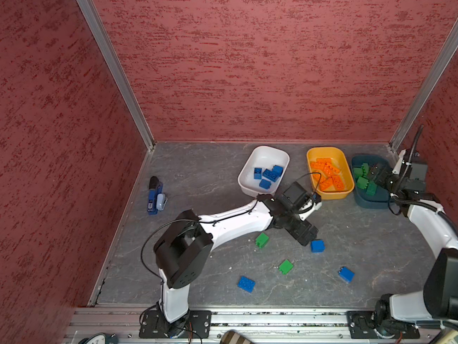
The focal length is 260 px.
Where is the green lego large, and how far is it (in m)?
(262, 239), 0.904 m
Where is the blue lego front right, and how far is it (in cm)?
(346, 274), 85.6 cm
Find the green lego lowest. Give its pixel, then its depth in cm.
(286, 266), 85.9 cm
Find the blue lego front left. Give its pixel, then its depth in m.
(246, 284), 0.813 m
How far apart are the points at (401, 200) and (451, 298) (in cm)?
25.3
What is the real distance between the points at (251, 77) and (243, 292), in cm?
76.9
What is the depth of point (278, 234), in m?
0.94
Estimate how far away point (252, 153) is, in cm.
111.4
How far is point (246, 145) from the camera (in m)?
1.23
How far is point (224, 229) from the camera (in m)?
0.52
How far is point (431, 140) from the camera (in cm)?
102.4
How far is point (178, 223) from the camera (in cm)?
49.8
